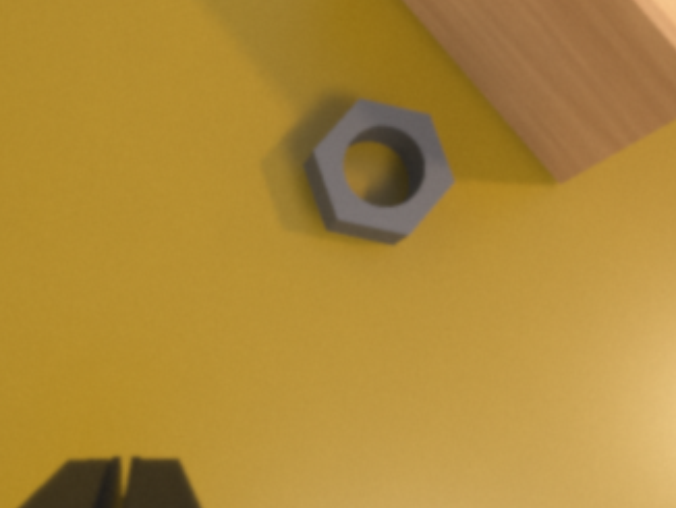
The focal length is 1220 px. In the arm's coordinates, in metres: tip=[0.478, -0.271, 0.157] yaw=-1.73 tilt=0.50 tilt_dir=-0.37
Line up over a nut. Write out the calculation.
Nut: at (401, 139)
Spot straight below the gripper: (115, 463)
Gap right in the image ≈ 0.043 m
Gap up in the image ≈ 0.049 m
Image right, in the arm's axes = (cos(yaw), sin(yaw)) = (cos(-1.73), sin(-1.73)) = (-0.159, -0.987)
Image up, in the arm's axes = (-sin(yaw), cos(yaw)) = (0.987, -0.159)
Move = gap right × image right + gap up × image up = 0.043 × (-0.159, -0.987) + 0.049 × (0.987, -0.159) = (0.042, -0.050) m
Goal = tip + move = (0.478, -0.271) + (0.042, -0.050) = (0.520, -0.321) m
Length of the move = √(0.042² + (-0.050)²) = 0.065 m
Lined up already (within 0.02 m)? 0.065 ≥ 0.02, so no
